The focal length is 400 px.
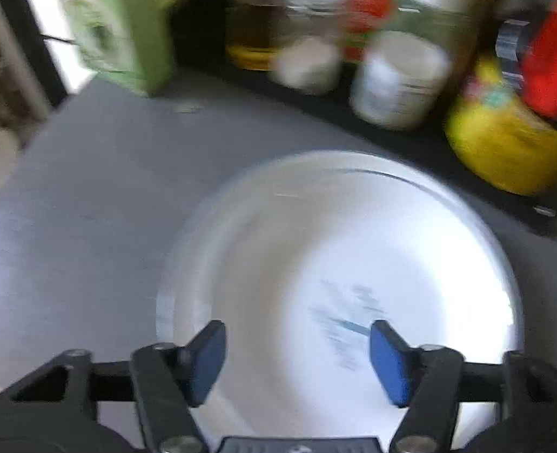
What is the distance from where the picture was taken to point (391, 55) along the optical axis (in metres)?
0.256

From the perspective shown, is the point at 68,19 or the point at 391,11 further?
the point at 68,19

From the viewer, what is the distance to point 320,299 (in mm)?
250

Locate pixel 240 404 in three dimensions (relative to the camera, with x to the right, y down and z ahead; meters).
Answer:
(-0.022, 0.100, 0.210)

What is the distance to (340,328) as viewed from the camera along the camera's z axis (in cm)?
24.3

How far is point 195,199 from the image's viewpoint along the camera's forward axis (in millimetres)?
281

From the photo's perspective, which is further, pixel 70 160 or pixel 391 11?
pixel 70 160

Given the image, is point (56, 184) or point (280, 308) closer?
point (280, 308)

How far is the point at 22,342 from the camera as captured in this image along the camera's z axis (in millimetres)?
230

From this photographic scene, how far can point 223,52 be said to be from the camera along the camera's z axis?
0.331 m

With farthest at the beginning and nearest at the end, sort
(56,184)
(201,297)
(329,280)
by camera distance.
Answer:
(56,184) → (329,280) → (201,297)

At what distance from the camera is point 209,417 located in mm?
191

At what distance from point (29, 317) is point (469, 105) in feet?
1.145

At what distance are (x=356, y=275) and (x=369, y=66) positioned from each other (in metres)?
0.150

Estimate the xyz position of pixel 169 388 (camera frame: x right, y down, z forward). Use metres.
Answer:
(-0.024, 0.034, 0.078)

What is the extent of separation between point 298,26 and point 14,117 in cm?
136.0

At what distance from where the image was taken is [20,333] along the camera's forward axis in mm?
232

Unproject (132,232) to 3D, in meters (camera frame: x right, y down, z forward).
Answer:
(-0.102, 0.004, 0.267)

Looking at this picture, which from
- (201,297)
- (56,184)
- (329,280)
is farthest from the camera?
(56,184)

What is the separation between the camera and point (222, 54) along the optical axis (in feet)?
1.081

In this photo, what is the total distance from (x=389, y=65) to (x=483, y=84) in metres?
0.068

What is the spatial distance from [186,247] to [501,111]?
0.219 m

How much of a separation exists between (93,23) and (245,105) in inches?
5.63
